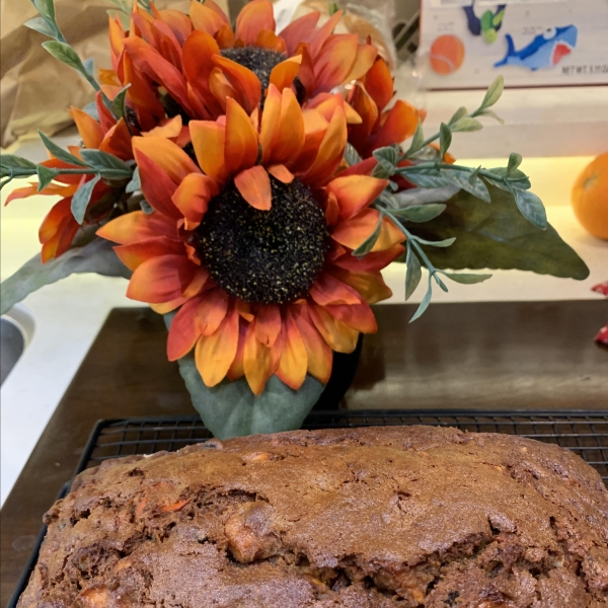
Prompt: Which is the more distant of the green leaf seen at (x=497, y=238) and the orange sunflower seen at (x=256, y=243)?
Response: The green leaf

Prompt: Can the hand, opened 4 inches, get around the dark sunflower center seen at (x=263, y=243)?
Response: Yes

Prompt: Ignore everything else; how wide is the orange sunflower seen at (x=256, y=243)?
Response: About 5.1 inches

